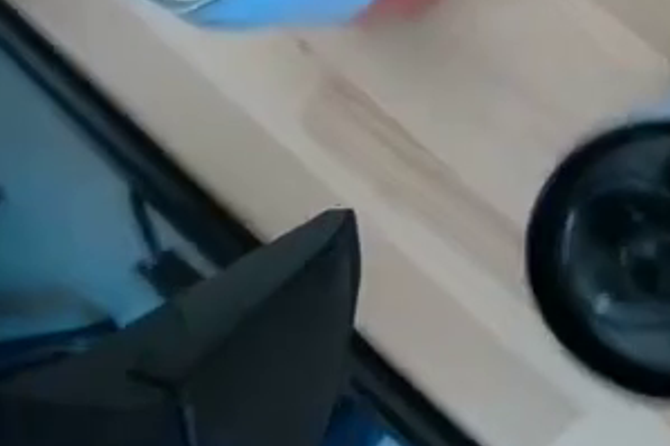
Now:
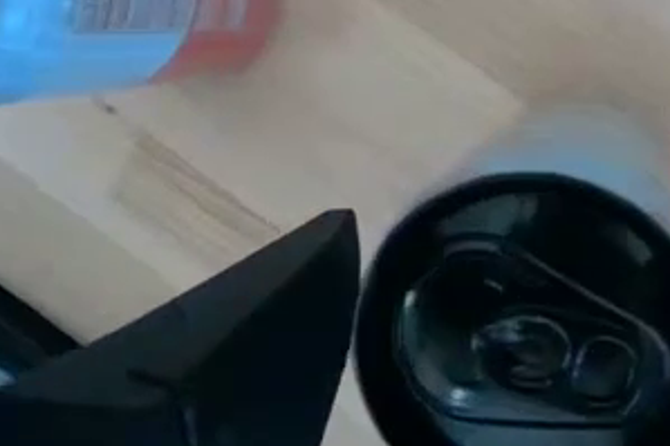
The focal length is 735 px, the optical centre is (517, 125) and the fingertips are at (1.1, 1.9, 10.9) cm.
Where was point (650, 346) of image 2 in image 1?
out of view
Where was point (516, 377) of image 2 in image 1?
[658, 285]
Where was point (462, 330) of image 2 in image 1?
[612, 248]
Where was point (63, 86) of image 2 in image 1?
[294, 20]
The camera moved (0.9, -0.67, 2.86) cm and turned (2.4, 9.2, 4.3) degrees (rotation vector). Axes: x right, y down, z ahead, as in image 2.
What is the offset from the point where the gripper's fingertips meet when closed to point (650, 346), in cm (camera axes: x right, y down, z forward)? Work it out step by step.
In image 1: out of view, so can't triangulate
Estimated depth ≈ 10.6 cm
Right of the camera = (x - centre x) · depth / focal length = (650 - 517) · 10.6 / 735 = 1.9 cm
Down from the camera = (y - centre y) · depth / focal length = (346 - 125) · 10.6 / 735 = 3.2 cm
Offset = (right, down, depth) - fingertips = (1.9, 3.2, 10.6) - (1.1, 1.9, 10.9) = (0.8, 1.3, -0.3) cm
Between the fingers? maybe
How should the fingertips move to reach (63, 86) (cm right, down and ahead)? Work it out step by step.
In image 1: (294, 20)
Lens distortion: small
With the camera's turn undone = (294, 20) rotated by (-2.4, -9.2, -4.3) degrees = (152, 68)
Disparity in x = 152 - 63 = 89 px
Pixels from centre = 152 - 517 = -365 px
Depth = (focal length · move right - pixels from centre · move ahead) / disparity = (735 · 0.9 - (-365) · 2.86) / 89 = (661.5 - (-1043.9)) / 89 = 1705.4 / 89 = 19.2 cm
Right of the camera = (x - centre x) · depth / focal length = (63 - 517) · 19.2 / 735 = -11.9 cm
Down from the camera = (y - centre y) · depth / focal length = (86 - 125) · 19.2 / 735 = -1.0 cm
Offset = (right, down, depth) - fingertips = (-11.9, -1.0, 19.2) - (1.1, 1.9, 10.9) = (-13.0, -2.9, 8.3) cm
Between the fingers? no
